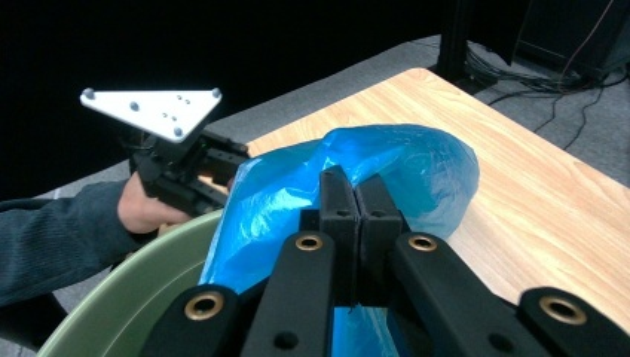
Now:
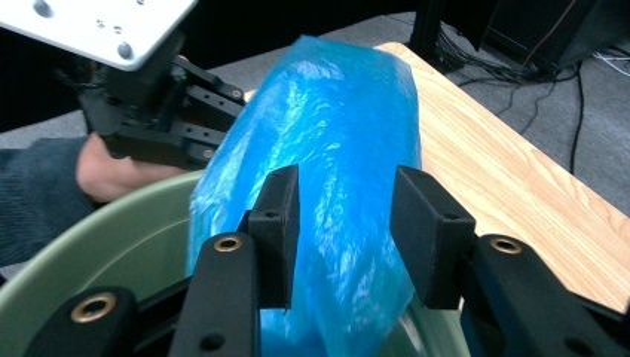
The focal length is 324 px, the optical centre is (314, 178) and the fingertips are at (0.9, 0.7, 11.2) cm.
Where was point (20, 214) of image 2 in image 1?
[75, 245]
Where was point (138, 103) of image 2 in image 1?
[175, 160]
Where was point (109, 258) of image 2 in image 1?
[153, 290]
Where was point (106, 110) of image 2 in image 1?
[150, 165]
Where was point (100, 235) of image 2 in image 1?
[147, 268]
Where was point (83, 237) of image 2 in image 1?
[132, 270]
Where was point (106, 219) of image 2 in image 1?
[152, 253]
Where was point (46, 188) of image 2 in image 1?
[95, 222]
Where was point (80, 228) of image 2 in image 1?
[132, 260]
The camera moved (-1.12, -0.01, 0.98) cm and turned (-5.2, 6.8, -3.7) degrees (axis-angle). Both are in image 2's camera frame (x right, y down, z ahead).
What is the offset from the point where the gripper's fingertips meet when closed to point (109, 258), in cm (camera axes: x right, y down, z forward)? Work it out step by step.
Same point in image 1: (153, 290)
Lens distortion: small
Corrected for the turn = (153, 290) rotated by (5.2, -6.8, 3.7) degrees = (100, 252)
Parallax in x = 100 - 109 = -9 px, too small to triangulate
Depth by eye ≈ 18.6 cm
Right of the camera = (x - centre x) × depth / focal length = (109 - 314) × 18.6 / 324 = -11.8 cm
Down from the camera = (y - centre y) × depth / focal length = (258 - 178) × 18.6 / 324 = 4.6 cm
From the fingertips = (right, down, depth) - fingertips = (-11.8, 4.6, 18.6) - (0.9, 0.7, 11.2) = (-12.7, 3.9, 7.4) cm
Between the fingers? no
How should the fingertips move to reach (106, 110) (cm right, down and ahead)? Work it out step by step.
Same point in image 1: (150, 165)
Lens distortion: small, but there's too little parallax to triangulate reliably
Depth by eye ≈ 17.9 cm
Right of the camera = (x - centre x) × depth / focal length = (106 - 314) × 17.9 / 324 = -11.5 cm
Down from the camera = (y - centre y) × depth / focal length = (110 - 178) × 17.9 / 324 = -3.8 cm
From the fingertips = (right, down, depth) - fingertips = (-11.5, -3.8, 17.9) - (0.9, 0.7, 11.2) = (-12.4, -4.5, 6.7) cm
Between the fingers? no
